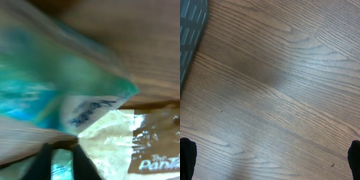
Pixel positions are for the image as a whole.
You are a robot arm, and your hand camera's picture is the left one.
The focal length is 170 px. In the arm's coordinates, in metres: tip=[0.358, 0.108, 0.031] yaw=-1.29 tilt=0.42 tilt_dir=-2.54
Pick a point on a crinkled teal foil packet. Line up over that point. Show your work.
Crinkled teal foil packet: at (7, 87)
Spot straight below the gripper: (60, 105)
Gap right in the image ≈ -0.030 m
Gap up in the image ≈ 0.025 m
Image right, in the arm's axes = (cos(yaw), sin(yaw)) = (cos(-1.29), sin(-1.29)) = (0.277, -0.961)
Image up, in the arm's axes = (-sin(yaw), cos(yaw)) = (0.961, 0.277)
Move = gap right · image right + gap up · image up = -0.030 · (0.277, -0.961) + 0.025 · (0.961, 0.277) = (0.016, 0.036) m
New position = tip + move = (0.358, 0.108) + (0.016, 0.036) = (0.374, 0.144) m
Distance to move = √(0.016² + 0.036²) = 0.039 m
Lined up before the move (within 0.02 m)? 0.039 ≥ 0.02, so no
